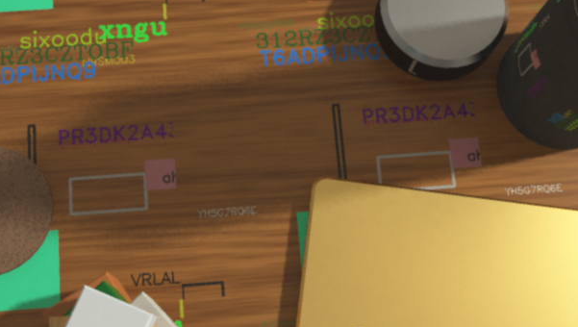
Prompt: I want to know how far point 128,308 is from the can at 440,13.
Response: about 31 cm

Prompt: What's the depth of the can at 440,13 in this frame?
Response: about 56 cm

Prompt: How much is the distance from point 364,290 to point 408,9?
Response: about 18 cm

